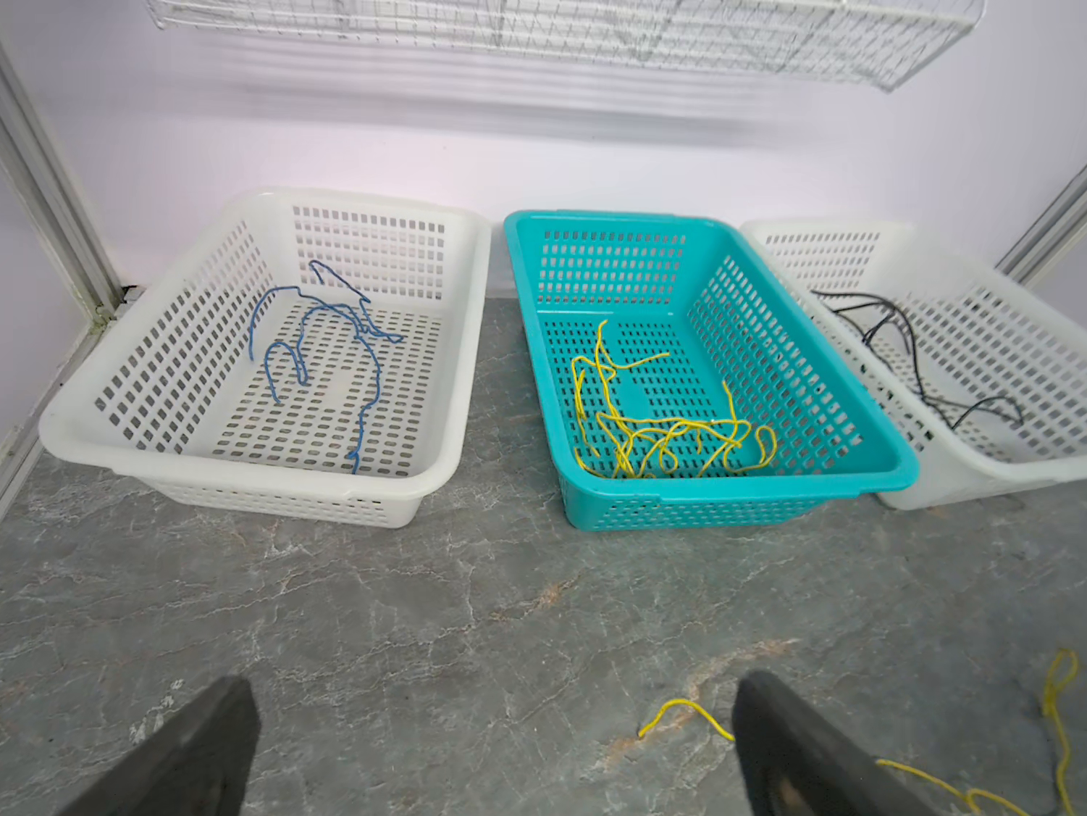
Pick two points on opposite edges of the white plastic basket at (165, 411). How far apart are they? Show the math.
Real span ≈ 26.8 cm
Edge pixels: (112, 327), (473, 375)
Span in the image = √((473 − 112)² + (375 − 327)²) = 364 px
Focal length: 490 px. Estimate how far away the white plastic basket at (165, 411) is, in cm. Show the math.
Distance = focal length × real span ÷ span in the image = 490 × 26.8 ÷ 364 = 36.1 cm
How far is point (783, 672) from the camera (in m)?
0.348
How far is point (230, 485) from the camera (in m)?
0.288
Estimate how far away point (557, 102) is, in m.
0.504
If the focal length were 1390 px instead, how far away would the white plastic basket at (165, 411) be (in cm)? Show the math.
Distance = focal length × real span ÷ span in the image = 1390 × 26.8 ÷ 364 = 102.3 cm
